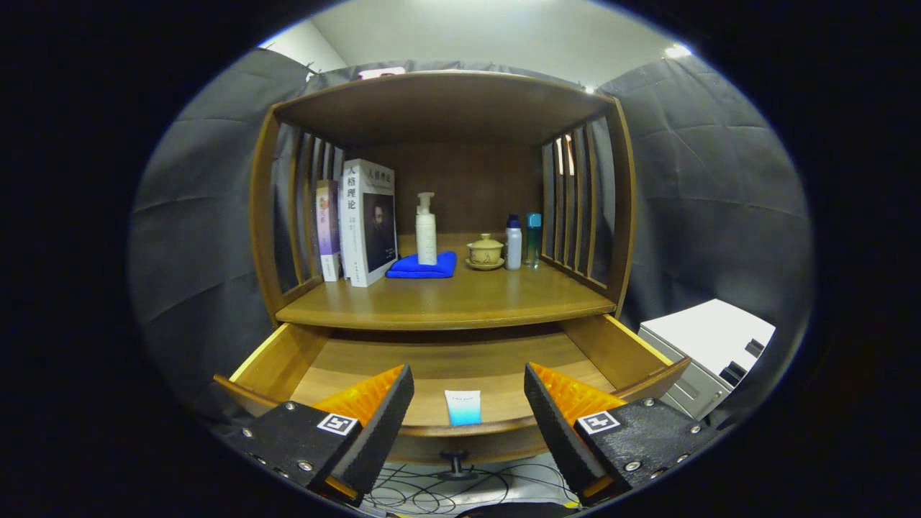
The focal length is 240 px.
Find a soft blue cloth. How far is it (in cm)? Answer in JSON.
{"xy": [407, 268], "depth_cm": 47.0}
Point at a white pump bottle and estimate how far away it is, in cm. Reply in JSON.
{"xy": [427, 247], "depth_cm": 50.9}
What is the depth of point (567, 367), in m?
0.324
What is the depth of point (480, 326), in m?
0.292
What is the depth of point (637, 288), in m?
0.957
